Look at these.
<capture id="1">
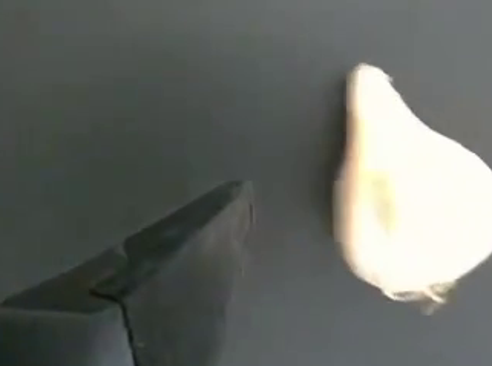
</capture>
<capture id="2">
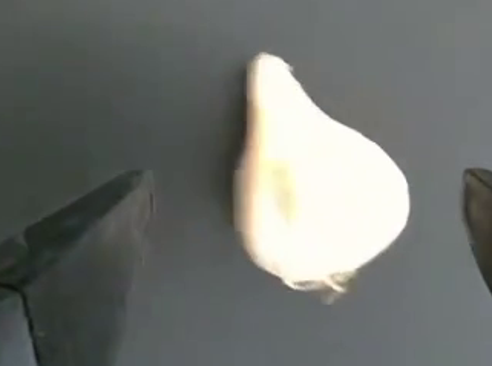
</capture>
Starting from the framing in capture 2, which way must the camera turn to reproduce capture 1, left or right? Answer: Left.
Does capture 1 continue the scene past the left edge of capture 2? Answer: Yes.
